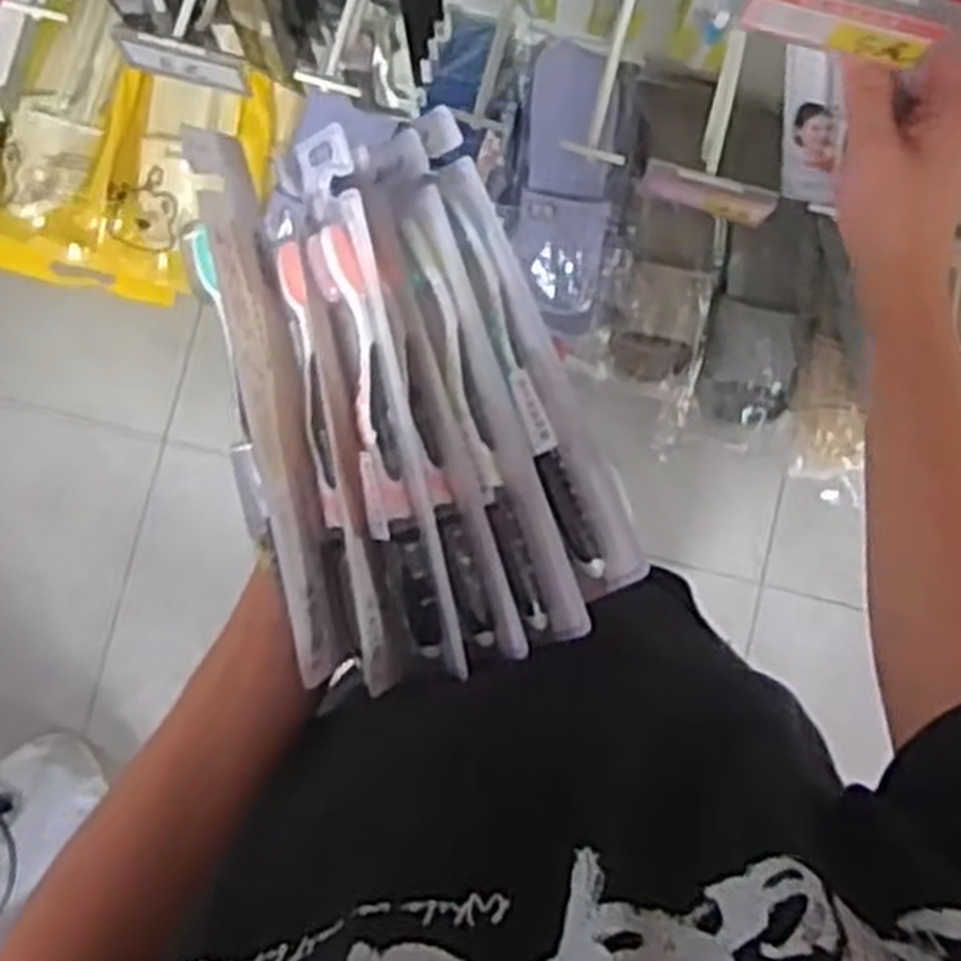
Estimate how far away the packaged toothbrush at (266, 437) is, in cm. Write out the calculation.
Edges: (204, 130), (327, 680)
Actual size across the view ≈ 24.0 cm
Apparent size = √((327 - 204)² + (680 - 130)²) = 564 px
Focal length ≈ 1110 px
Depth = focal length · actual size / apparent size = 1110 · 24.0 / 564 = 47.2 cm
